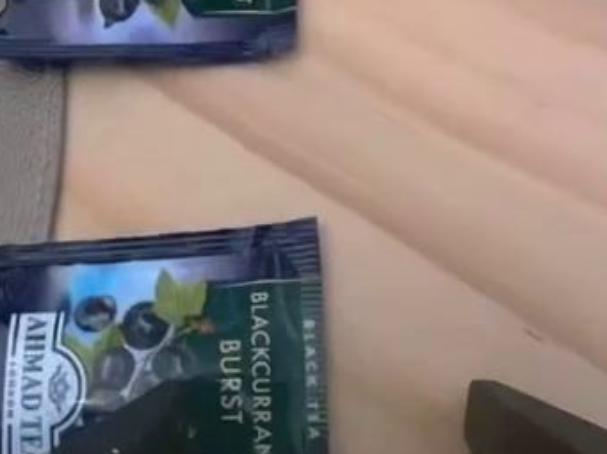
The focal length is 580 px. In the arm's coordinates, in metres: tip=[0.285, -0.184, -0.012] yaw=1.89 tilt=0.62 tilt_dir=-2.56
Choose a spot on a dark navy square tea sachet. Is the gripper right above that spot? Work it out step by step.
Dark navy square tea sachet: at (118, 314)
Where the gripper would land: (340, 406)
Gap right in the picture ≈ -0.046 m
Gap up in the picture ≈ 0.018 m
Picture right, in the arm's axes = (cos(yaw), sin(yaw)) = (cos(1.89), sin(1.89)) = (-0.314, 0.949)
Picture up, in the arm's axes = (-sin(yaw), cos(yaw)) = (-0.949, -0.314)
Move = gap right * picture right + gap up * picture up = -0.046 * (-0.314, 0.949) + 0.018 * (-0.949, -0.314) = (-0.003, -0.049) m
Target = tip + move = (0.285, -0.184) + (-0.003, -0.049) = (0.282, -0.233) m
Distance to move = sqrt((-0.003)^2 + (-0.049)^2) = 0.049 m
Lined up (within 0.02 m)? 0.049 >= 0.02, so no
